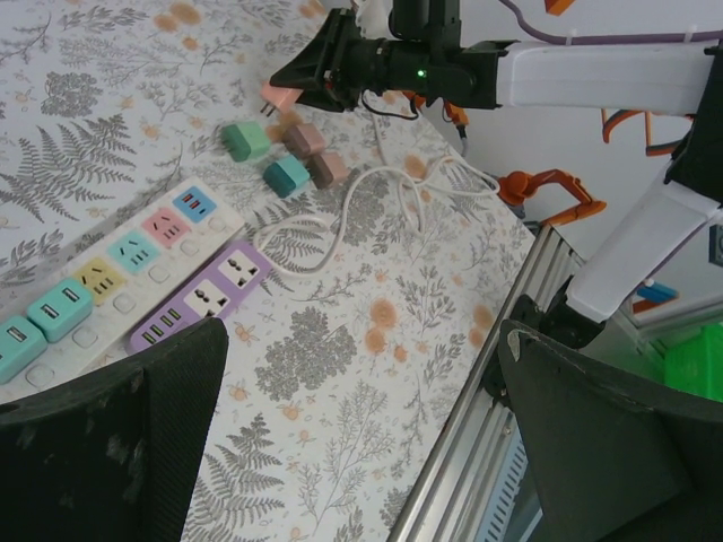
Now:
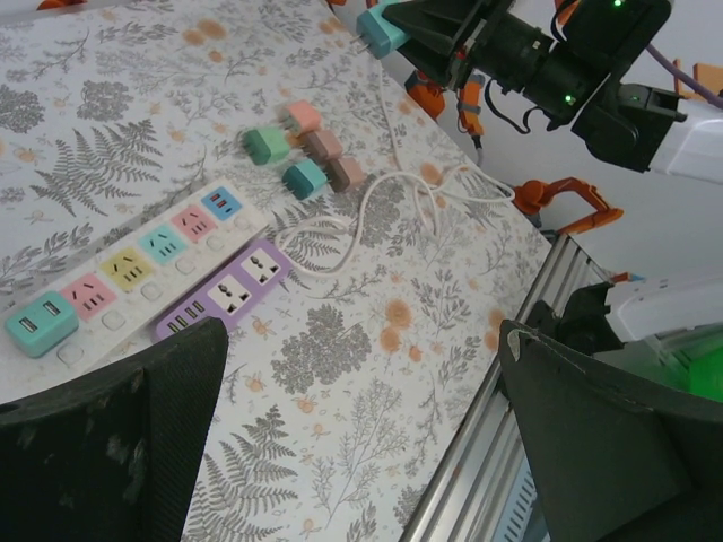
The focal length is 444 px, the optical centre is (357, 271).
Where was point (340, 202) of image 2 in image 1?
[323, 199]
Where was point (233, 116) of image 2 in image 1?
[210, 109]
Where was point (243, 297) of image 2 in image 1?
[221, 302]
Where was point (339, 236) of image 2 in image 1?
[322, 235]
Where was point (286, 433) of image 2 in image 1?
[271, 441]
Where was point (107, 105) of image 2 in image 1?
[74, 99]
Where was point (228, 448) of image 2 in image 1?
[213, 460]
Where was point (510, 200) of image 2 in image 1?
[494, 193]
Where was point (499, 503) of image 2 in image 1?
[483, 499]
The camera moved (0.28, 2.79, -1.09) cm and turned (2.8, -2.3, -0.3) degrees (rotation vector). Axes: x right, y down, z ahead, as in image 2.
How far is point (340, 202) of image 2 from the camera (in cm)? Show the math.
Match in image 1: (323, 199)
Lens distortion: small
With the camera's turn undone = (323, 199) rotated by (-2.8, 2.3, 0.3) degrees = (341, 221)
Shift in y = 221 − 202 = 19 px
Pixels from centre = 221 − 271 = -50 px
Depth = (focal length × move down − pixels from centre × move ahead) / shift = (444 × 2.79 − (-50) × (-1.09)) / 19 = (1238.76 − 54.5) / 19 = 1184.26 / 19 = 62.3 cm
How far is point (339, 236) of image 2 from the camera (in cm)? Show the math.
Match in image 1: (322, 235)
Lens distortion: small
With the camera's turn undone = (322, 235) rotated by (-2.8, 2.3, 0.3) degrees = (340, 257)
Shift in y = 257 − 236 = 21 px
Pixels from centre = 257 − 271 = -14 px
Depth = (focal length × move down − pixels from centre × move ahead) / shift = (444 × 2.79 − (-14) × (-1.09)) / 21 = (1238.76 − 15.26) / 21 = 1223.5 / 21 = 58.3 cm
